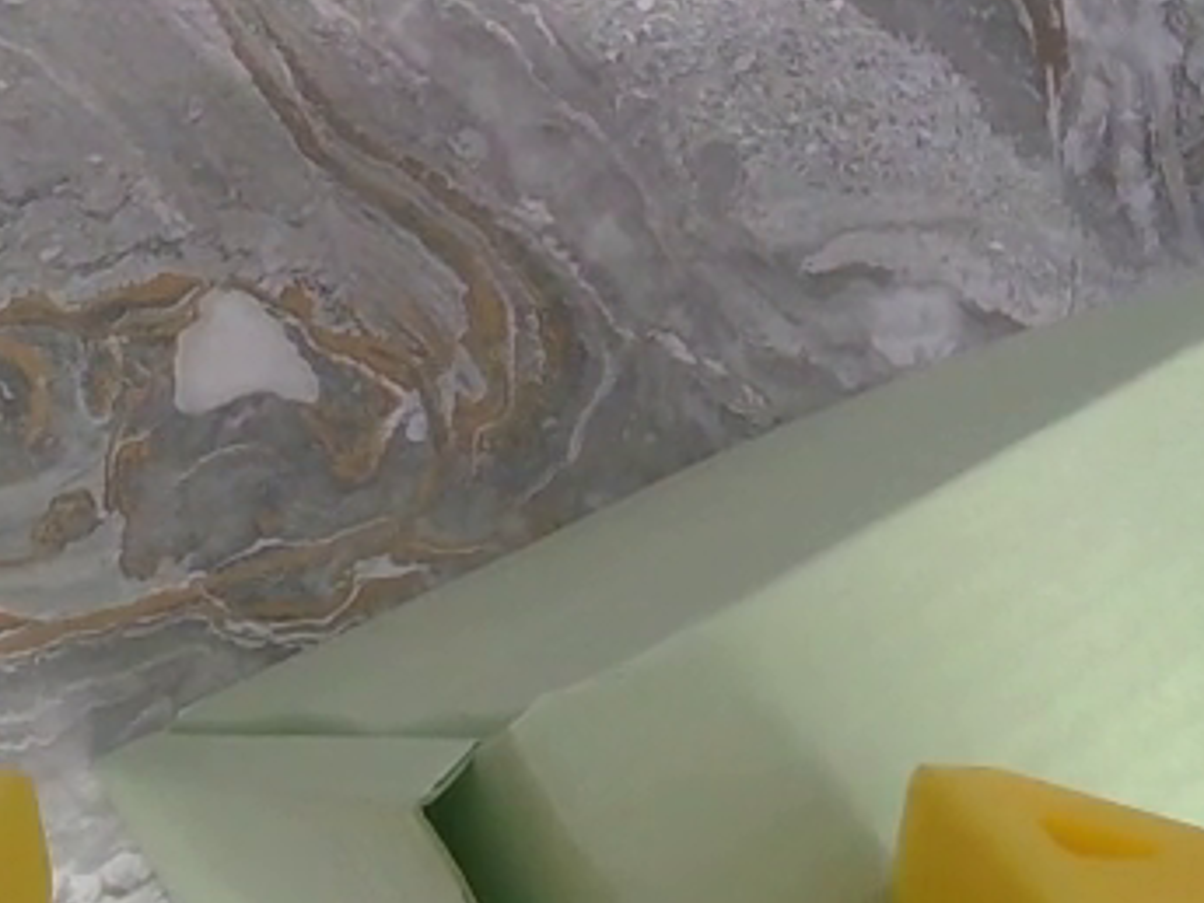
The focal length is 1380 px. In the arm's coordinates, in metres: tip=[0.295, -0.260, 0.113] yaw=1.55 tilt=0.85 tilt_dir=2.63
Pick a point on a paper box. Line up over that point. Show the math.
Paper box: pixel (992, 540)
Spot straight below the gripper: (457, 846)
Gap right in the picture: about 0.044 m
Gap up in the picture: about 0.022 m
Picture right, in the arm's axes = (cos(yaw), sin(yaw)) = (cos(1.55), sin(1.55)) = (0.021, 1.000)
Picture up, in the arm's axes = (-sin(yaw), cos(yaw)) = (-1.000, 0.021)
Move = gap right * picture right + gap up * picture up = 0.044 * (0.021, 1.000) + 0.022 * (-1.000, 0.021) = (-0.021, 0.044) m
Target = tip + move = (0.295, -0.260) + (-0.021, 0.044) = (0.274, -0.216) m
Length of the move = sqrt((-0.021)^2 + 0.044^2) = 0.049 m
Lined up before moving (within 0.02 m)? 0.049 >= 0.02, so no
